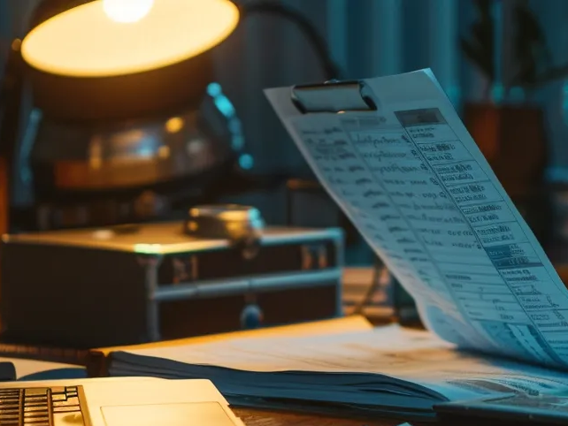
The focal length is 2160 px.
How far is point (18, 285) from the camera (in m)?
1.91
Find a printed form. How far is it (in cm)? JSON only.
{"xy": [449, 225], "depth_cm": 129.6}
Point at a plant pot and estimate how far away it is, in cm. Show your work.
Position in the image: (516, 157)
Edge pixels: (491, 103), (551, 241)
Size in pixels = √((551 - 491)² + (241 - 103)²) = 150 px
Actual size ≈ 18.8 cm
Distance = focal length · actual size / size in pixels = 2160 · 18.8 / 150 = 270.7 cm
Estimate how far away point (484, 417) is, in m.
1.20
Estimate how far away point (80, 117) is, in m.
2.17
